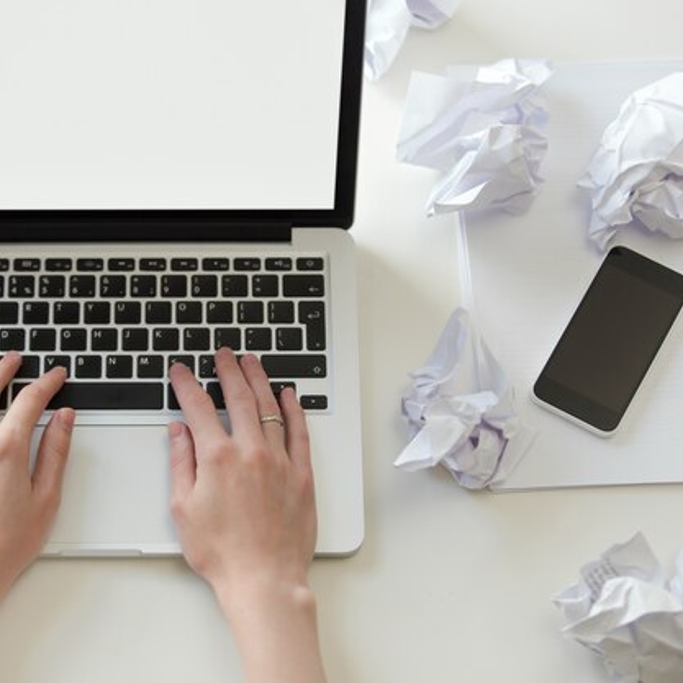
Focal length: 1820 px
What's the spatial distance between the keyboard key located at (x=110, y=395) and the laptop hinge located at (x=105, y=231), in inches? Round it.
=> 4 inches
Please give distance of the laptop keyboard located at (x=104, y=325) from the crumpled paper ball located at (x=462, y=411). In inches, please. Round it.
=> 9 inches
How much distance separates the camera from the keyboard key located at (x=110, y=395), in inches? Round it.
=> 44 inches
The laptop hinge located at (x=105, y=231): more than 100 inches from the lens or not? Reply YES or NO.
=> NO
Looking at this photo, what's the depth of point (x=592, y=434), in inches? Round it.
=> 44 inches
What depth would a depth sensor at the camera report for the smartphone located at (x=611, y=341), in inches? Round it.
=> 45 inches
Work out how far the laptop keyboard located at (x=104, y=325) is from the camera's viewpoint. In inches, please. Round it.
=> 45 inches
